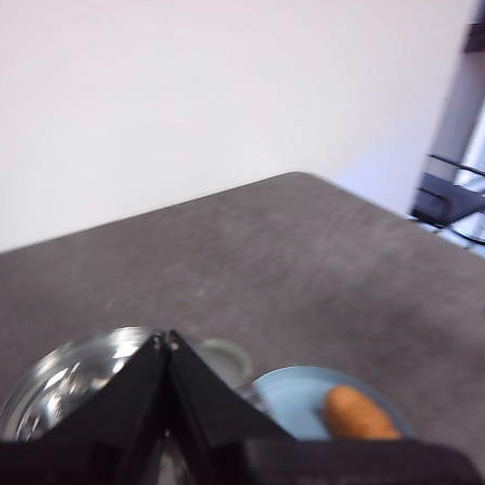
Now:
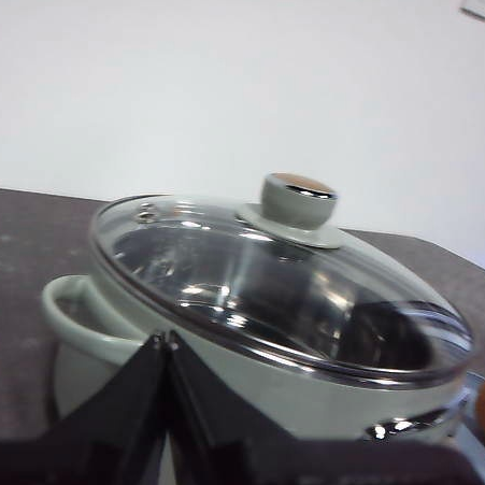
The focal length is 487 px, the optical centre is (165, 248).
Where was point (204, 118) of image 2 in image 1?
[75, 148]
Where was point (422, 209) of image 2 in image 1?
[297, 146]
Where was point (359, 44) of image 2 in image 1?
[203, 31]
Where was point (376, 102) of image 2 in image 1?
[233, 75]
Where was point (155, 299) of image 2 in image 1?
out of view
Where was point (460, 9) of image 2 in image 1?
out of view
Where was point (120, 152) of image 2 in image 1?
[4, 204]
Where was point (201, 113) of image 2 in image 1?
[70, 144]
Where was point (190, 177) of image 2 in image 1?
[79, 200]
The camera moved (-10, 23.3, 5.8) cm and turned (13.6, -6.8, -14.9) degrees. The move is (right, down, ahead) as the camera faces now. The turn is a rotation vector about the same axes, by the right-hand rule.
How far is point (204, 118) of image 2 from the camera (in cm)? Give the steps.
In image 1: (75, 148)
Lens distortion: small
With the camera's turn undone = (75, 148) rotated by (-13.6, 6.8, 14.9) degrees = (148, 253)
Parallax in y = 253 − 118 = 135 px
Pixels from centre = 253 − 248 = 5 px
Depth = (focal length × move down − pixels from centre × move ahead) ÷ parallax = (487 × 23.3 − 5 × 5.8) ÷ 135 = (11347.1 − 29) ÷ 135 = 11318.1 ÷ 135 = 83.8 cm
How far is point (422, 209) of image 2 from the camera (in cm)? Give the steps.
In image 1: (297, 146)
Lens distortion: small
With the camera's turn undone = (297, 146) rotated by (-13.6, 6.8, 14.9) degrees = (366, 306)
Parallax in y = 306 − 209 = 97 px
Pixels from centre = 306 − 248 = 58 px
Depth = (focal length × move down − pixels from centre × move ahead) ÷ parallax = (487 × 23.3 − 58 × 5.8) ÷ 97 = (11347.1 − 336.4) ÷ 97 = 11010.7 ÷ 97 = 113.5 cm
